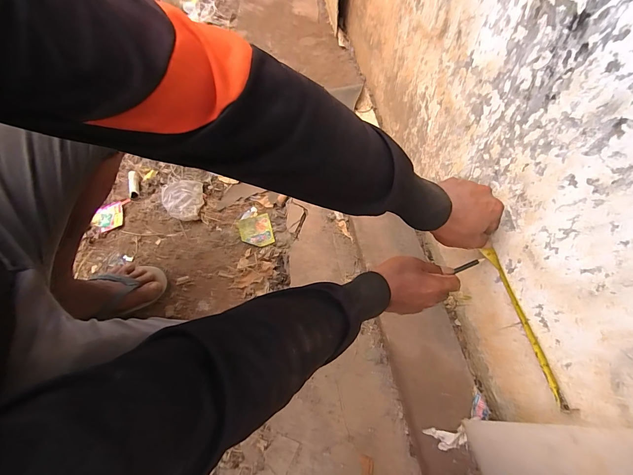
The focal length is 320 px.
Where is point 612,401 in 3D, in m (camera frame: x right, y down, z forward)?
(0.286, 0.159, 0.310)

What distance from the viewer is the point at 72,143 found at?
43.4 centimetres

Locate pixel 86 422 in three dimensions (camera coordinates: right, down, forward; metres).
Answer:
(-0.126, 0.101, 0.176)

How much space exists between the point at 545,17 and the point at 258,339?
0.410m

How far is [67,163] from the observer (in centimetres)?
44.0

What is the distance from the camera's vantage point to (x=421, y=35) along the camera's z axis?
0.552 meters

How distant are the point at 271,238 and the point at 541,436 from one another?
57.7cm

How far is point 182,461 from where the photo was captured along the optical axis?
0.679 feet

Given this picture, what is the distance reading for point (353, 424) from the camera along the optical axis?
1.790 ft

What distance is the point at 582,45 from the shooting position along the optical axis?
11.06 inches

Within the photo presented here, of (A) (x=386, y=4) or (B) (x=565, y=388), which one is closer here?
(B) (x=565, y=388)

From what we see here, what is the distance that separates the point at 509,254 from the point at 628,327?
152 mm

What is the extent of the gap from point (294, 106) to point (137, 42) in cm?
10.7

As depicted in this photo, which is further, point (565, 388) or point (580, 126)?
point (565, 388)

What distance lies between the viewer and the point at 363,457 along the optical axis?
0.524 meters

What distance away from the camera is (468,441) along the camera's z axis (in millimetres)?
479

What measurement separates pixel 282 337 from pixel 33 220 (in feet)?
1.300

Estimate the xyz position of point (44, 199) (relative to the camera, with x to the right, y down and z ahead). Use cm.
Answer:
(-37.2, -5.2, 44.0)

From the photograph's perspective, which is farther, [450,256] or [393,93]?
[393,93]

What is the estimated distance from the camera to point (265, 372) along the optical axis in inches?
10.36

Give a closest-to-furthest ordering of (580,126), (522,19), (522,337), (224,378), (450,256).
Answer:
(224,378) < (580,126) < (522,19) < (522,337) < (450,256)

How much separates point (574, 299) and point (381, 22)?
682mm

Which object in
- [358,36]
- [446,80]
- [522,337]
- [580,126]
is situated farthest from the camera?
[358,36]
